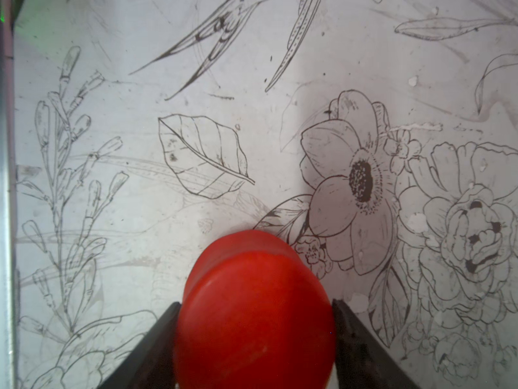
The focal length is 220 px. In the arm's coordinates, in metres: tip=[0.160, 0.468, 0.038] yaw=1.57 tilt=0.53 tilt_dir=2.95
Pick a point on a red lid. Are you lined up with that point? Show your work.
Red lid: pixel (253, 312)
Spot straight below the gripper: (258, 315)
Offset right in the picture ≈ -0.004 m
Offset up in the picture ≈ 0.008 m
Picture right, in the arm's axes = (cos(yaw), sin(yaw)) = (cos(1.57), sin(1.57)) = (0.001, 1.000)
Picture up, in the arm's axes = (-sin(yaw), cos(yaw)) = (-1.000, 0.001)
Move = offset right × picture right + offset up × picture up = -0.004 × (0.001, 1.000) + 0.008 × (-1.000, 0.001) = (-0.008, -0.004) m
New position = tip + move = (0.160, 0.468) + (-0.008, -0.004) = (0.152, 0.464) m
Length of the move = √((-0.008)² + (-0.004)²) = 0.009 m
Lined up (within 0.02 m)? 0.009 < 0.02, so yes
